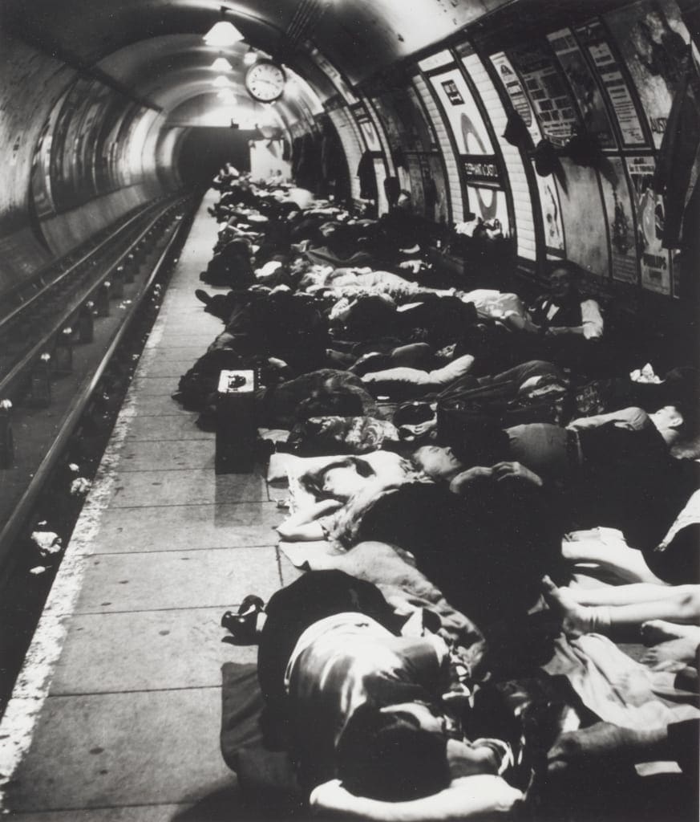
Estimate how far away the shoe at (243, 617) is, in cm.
392.0
